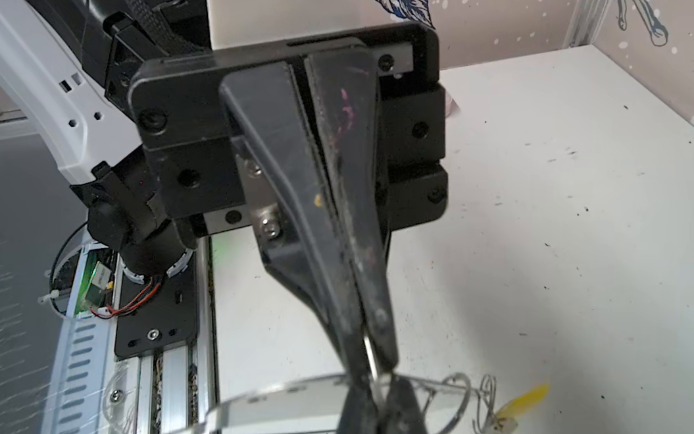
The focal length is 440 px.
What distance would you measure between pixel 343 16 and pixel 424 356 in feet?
1.151

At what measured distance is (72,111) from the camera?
0.348 metres

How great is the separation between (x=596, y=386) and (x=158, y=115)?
0.436m

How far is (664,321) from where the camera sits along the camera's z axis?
44.8 centimetres

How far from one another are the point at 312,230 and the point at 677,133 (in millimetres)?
734

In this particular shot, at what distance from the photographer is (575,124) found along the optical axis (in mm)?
634

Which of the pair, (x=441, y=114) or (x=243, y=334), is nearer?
(x=441, y=114)

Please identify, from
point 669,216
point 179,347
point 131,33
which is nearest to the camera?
point 131,33

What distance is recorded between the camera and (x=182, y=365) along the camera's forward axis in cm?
44.3

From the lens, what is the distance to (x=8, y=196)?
0.573 m

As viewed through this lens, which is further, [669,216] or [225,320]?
[669,216]

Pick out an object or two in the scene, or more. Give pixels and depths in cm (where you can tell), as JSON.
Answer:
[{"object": "keyring", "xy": [256, 409]}, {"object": "yellow-tagged key", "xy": [523, 402], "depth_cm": 40.8}, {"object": "loose rings", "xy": [449, 401]}]

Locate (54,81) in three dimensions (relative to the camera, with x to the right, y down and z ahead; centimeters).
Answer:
(-21.6, -9.6, 33.7)

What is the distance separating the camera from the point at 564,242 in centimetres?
50.9

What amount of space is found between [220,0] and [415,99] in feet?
0.239

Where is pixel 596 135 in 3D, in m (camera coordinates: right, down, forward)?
(0.369, -0.113, 0.619)

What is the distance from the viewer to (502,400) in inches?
16.22

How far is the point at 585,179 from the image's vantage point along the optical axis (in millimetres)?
567
